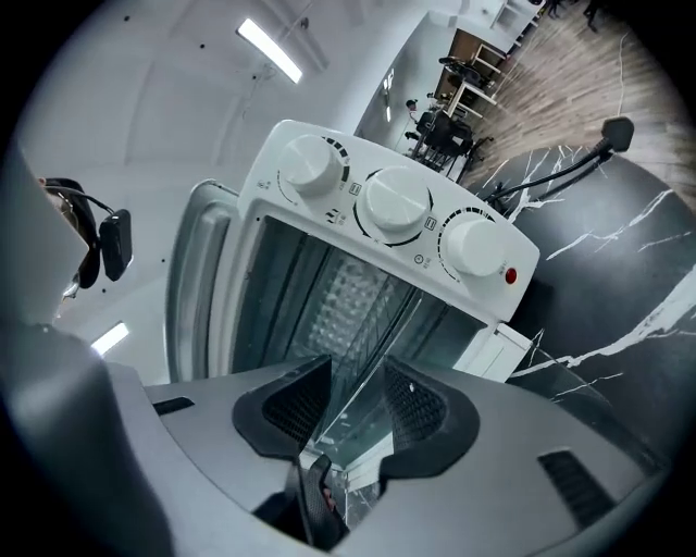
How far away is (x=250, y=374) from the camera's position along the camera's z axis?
69 mm

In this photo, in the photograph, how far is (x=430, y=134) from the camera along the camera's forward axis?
1.74m

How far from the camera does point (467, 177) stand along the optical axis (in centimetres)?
208.3

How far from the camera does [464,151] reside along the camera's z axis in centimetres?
187.7

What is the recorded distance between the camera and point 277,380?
0.07 m

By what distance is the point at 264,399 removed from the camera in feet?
0.17

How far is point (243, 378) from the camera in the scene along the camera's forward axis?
65 mm

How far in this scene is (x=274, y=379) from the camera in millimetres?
68
